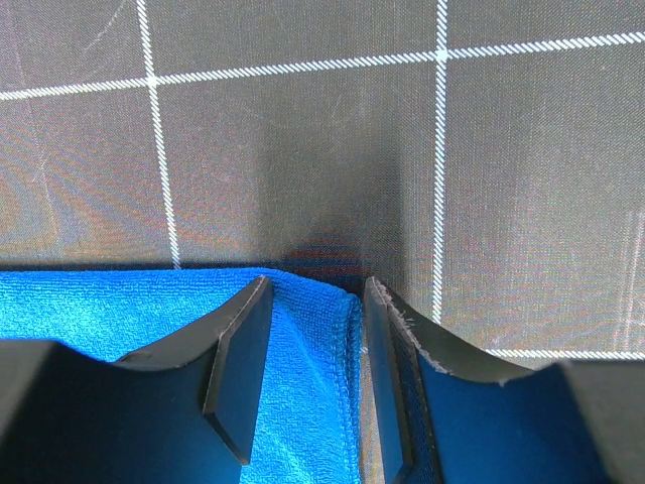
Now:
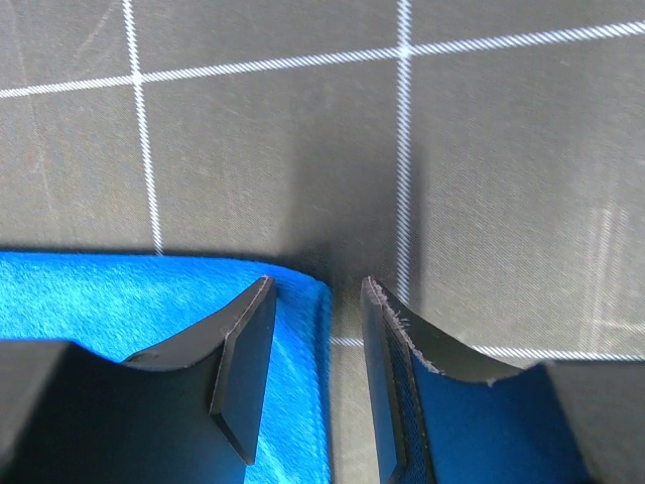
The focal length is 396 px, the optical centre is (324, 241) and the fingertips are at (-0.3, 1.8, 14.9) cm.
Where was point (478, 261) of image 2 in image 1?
[512, 265]
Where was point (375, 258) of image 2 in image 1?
[409, 266]
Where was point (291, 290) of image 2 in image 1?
[321, 303]
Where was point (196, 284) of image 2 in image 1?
[224, 297]
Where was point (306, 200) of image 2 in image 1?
[337, 207]
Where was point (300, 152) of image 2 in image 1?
[331, 158]
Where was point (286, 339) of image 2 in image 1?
[315, 353]
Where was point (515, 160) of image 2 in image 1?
[551, 165]
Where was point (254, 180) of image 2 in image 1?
[281, 188]
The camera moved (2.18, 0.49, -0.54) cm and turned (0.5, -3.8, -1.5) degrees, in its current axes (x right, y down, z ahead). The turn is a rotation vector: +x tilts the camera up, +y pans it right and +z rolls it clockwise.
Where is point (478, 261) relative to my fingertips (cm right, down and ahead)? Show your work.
In image 1: (512, 265)
Lens distortion: small
Without the rotation = (512, 265) rotated by (-0.5, 3.8, 1.5) degrees = (545, 275)
Disparity in x = 545 − 478 = 67 px
Pixels from centre = 545 − 324 = 221 px
Depth = (focal length × move right − pixels from centre × move ahead) / disparity = (396 × 2.18 − 221 × (-0.54)) / 67 = (863.28 − (-119.34)) / 67 = 982.62 / 67 = 14.7 cm
Right of the camera = (x − centre x) × depth / focal length = (478 − 324) × 14.7 / 396 = 5.7 cm
Down from the camera = (y − centre y) × depth / focal length = (261 − 241) × 14.7 / 396 = 0.7 cm
From the fingertips = (right, down, depth) − fingertips = (5.7, 0.7, 14.7) − (-0.3, 1.8, 14.9) = (6.0, -1.1, -0.2) cm
Between the fingers? no
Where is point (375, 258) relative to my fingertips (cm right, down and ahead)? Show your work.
In image 1: (409, 266)
Lens distortion: small
Without the rotation = (409, 266) rotated by (-0.5, 3.8, 1.5) degrees = (436, 273)
Disparity in x = 436 − 375 = 61 px
Pixels from centre = 436 − 324 = 112 px
Depth = (focal length × move right − pixels from centre × move ahead) / disparity = (396 × 2.18 − 112 × (-0.54)) / 61 = (863.28 − (-60.48)) / 61 = 923.76 / 61 = 15.1 cm
Right of the camera = (x − centre x) × depth / focal length = (375 − 324) × 15.1 / 396 = 1.9 cm
Down from the camera = (y − centre y) × depth / focal length = (258 − 241) × 15.1 / 396 = 0.6 cm
From the fingertips = (right, down, depth) − fingertips = (1.9, 0.6, 15.1) − (-0.3, 1.8, 14.9) = (2.2, -1.2, 0.2) cm
Between the fingers? maybe
